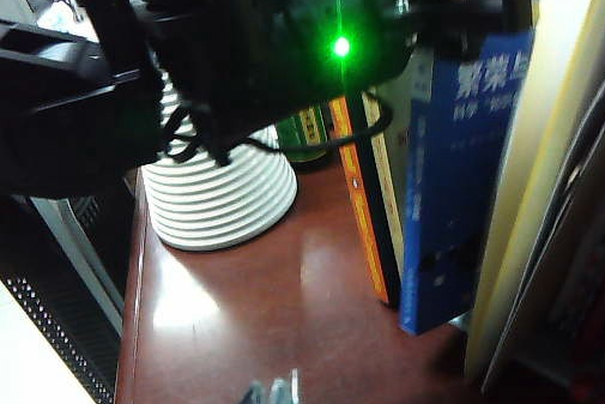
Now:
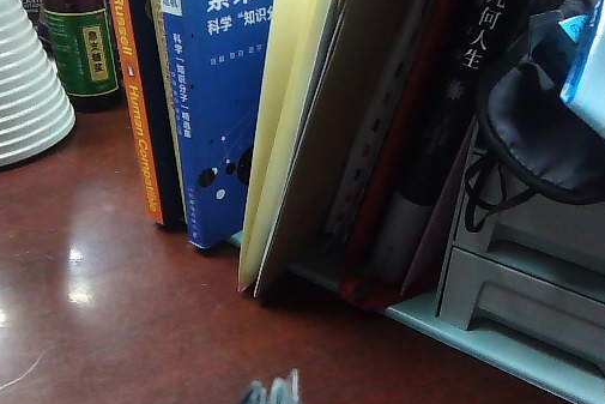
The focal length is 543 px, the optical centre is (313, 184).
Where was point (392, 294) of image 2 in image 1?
out of view
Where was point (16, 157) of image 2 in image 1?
[256, 231]
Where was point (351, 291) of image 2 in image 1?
[583, 394]
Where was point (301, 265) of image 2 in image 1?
[525, 355]
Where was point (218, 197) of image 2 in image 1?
[438, 282]
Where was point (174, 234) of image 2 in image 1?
[395, 312]
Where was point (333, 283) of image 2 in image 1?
[562, 379]
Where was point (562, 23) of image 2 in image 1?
out of view
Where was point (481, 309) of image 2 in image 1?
out of view
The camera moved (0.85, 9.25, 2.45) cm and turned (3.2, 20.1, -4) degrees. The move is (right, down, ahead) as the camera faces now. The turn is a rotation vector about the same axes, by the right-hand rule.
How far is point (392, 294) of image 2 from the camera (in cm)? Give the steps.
Match in image 1: out of view, so can't triangulate
Depth ≈ 35.7 cm
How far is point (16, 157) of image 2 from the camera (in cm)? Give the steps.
Match in image 1: (256, 231)
Lens distortion: small
With the camera's turn undone = (256, 231) rotated by (-3.2, -20.1, 4) degrees = (41, 257)
Shift in y = 257 - 157 = 100 px
Pixels from centre = 257 - 184 = 73 px
Depth = (focal length * move down - pixels from centre * move ahead) / shift = (543 * 9.25 - 73 * 2.45) / 100 = (5022.75 - 178.85) / 100 = 4843.9 / 100 = 48.4 cm
